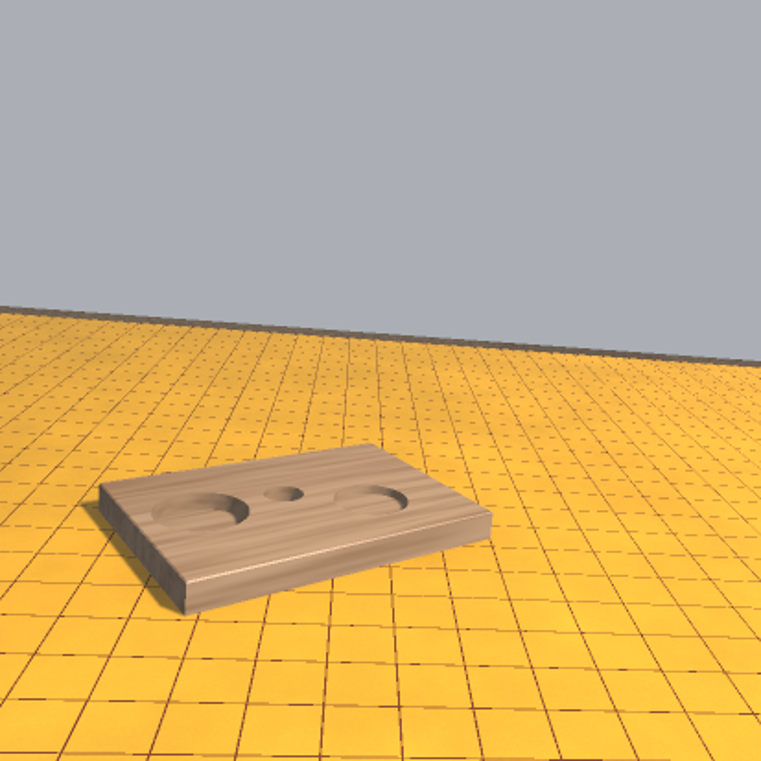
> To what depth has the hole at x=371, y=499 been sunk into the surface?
~0.4 cm.
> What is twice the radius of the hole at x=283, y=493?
~1.6 cm.
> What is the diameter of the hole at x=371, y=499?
~3.1 cm.
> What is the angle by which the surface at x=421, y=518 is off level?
~2 deg.
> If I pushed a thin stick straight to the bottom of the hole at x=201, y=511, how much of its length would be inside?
~0.7 cm.
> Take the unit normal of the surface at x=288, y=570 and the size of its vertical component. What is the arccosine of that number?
~89 deg.
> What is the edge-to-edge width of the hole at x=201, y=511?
~3.6 cm.
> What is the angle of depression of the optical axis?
~15 deg.
